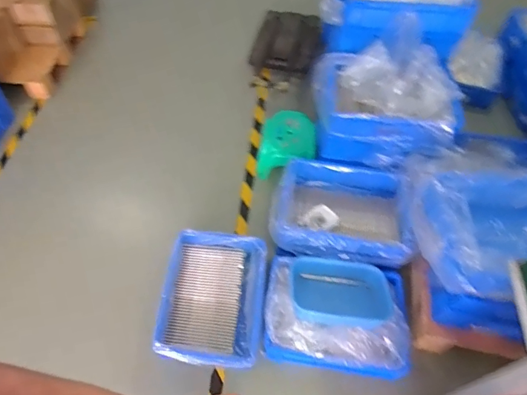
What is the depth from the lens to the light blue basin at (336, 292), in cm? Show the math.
Edges: (290, 293), (396, 306)
True size parallel to the image plane ≈ 33.3 cm
Apparent size = √((396 - 290)² + (306 - 293)²) = 107 px
Focal length ≈ 400 px
Depth = focal length · true size / apparent size = 400 · 33.3 / 107 = 124.5 cm
